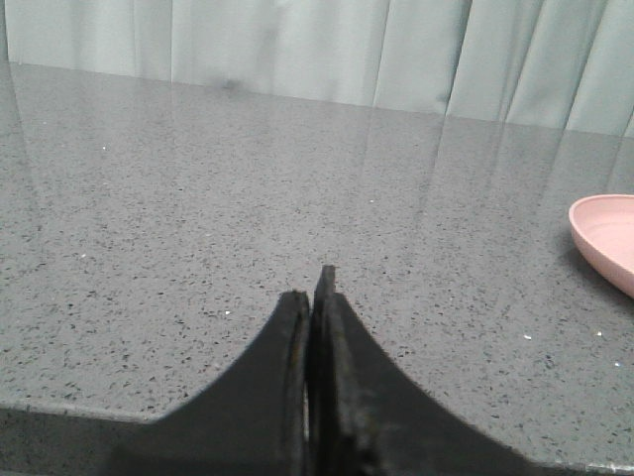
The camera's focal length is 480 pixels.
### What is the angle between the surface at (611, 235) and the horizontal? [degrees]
about 12 deg

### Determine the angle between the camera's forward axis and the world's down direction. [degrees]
about 63 deg

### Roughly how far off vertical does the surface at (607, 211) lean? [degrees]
about 33 deg

